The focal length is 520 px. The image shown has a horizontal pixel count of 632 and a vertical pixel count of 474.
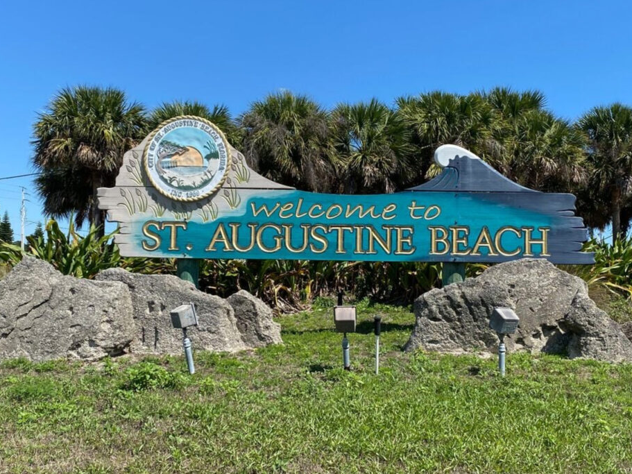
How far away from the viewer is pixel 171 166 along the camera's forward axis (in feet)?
30.6

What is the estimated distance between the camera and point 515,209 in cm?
911

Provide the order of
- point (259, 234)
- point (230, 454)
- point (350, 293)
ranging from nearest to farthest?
1. point (230, 454)
2. point (259, 234)
3. point (350, 293)

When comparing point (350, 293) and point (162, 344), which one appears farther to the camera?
point (350, 293)

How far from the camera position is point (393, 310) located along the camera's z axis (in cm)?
1164

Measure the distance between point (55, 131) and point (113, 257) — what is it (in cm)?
673

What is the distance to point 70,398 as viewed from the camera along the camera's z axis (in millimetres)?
5007

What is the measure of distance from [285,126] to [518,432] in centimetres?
1271

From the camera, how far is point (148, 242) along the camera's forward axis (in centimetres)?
924

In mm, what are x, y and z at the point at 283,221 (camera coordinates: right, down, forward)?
(-576, -270, 9235)

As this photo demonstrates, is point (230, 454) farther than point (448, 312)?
No

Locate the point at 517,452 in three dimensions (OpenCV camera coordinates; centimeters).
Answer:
(146, 156, 376)

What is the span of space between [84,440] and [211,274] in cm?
815

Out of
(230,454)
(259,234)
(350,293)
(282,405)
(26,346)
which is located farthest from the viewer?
(350,293)

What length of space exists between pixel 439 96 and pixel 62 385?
13.9 metres

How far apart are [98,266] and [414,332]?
21.5 ft

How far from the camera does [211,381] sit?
5.44 metres

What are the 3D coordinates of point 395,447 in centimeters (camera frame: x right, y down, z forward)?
(58, 153, 379)

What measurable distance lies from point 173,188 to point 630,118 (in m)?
15.8

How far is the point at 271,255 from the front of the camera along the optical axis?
921 cm

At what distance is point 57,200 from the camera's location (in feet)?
59.5

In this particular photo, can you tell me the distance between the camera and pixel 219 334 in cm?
729

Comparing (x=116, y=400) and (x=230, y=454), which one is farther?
(x=116, y=400)
